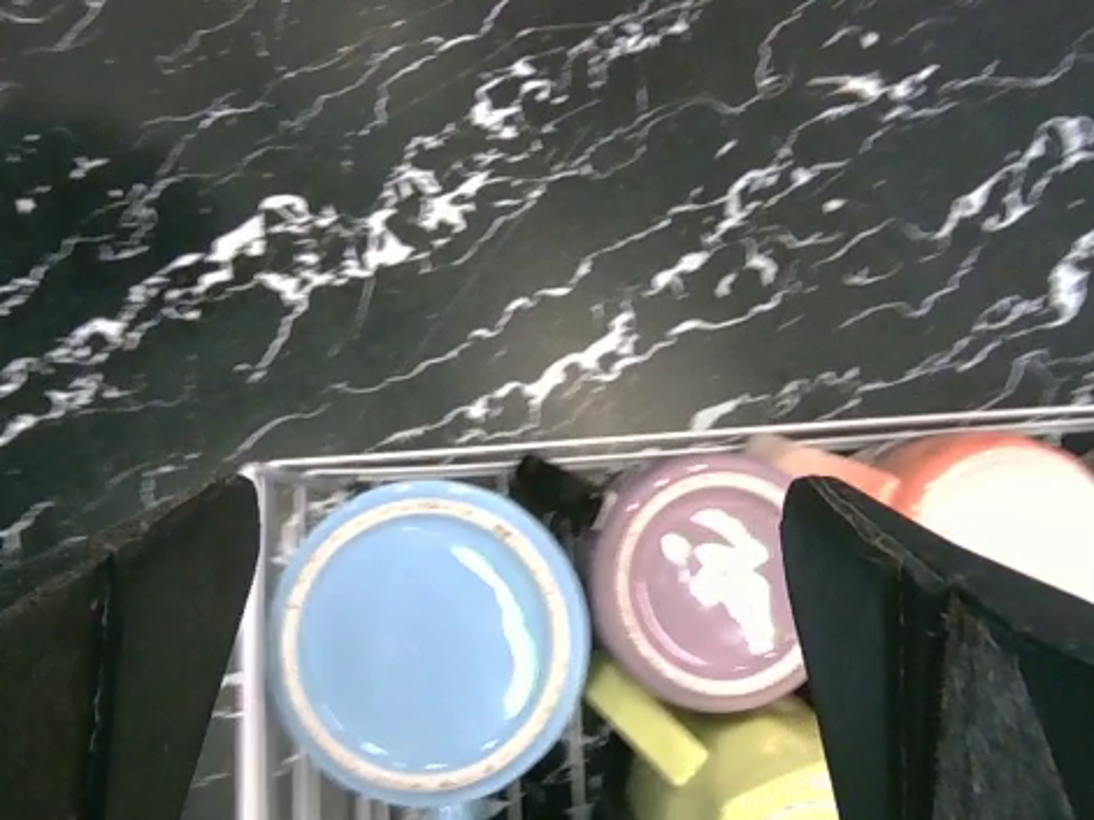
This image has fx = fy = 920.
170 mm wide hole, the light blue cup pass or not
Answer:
Yes
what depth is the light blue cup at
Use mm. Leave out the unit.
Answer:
287
